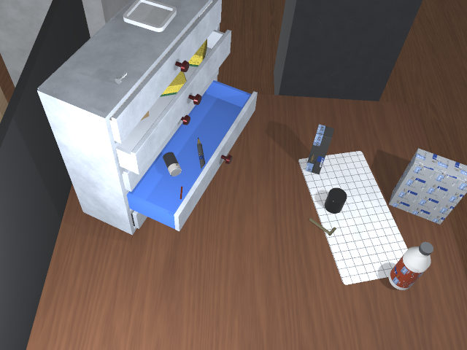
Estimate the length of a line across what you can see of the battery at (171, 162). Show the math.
True size ≈ 6.5 cm
Edge pixels: (167, 153), (177, 174)
Apparent size = √((177 − 167)² + (174 − 153)²) = 23 px
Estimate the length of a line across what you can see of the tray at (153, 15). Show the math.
True size ≈ 10.8 cm
Edge pixels: (129, 8), (171, 21)
Apparent size = √((171 − 129)² + (21 − 8)²) = 44 px
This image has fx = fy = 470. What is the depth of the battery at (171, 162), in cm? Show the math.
Depth = focal length × true size / apparent size = 470 × 6.5 / 23 = 132.8 cm
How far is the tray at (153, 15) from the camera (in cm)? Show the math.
Depth = focal length × true size / apparent size = 470 × 10.8 / 44 = 115.4 cm
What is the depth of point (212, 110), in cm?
144.1
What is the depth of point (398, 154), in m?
1.522
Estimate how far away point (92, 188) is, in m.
1.182
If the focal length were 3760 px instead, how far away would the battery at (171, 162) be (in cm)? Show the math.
Depth = focal length × true size / apparent size = 3760 × 6.5 / 23 = 1062.6 cm
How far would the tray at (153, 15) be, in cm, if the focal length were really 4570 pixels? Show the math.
Depth = focal length × true size / apparent size = 4570 × 10.8 / 44 = 1121.7 cm
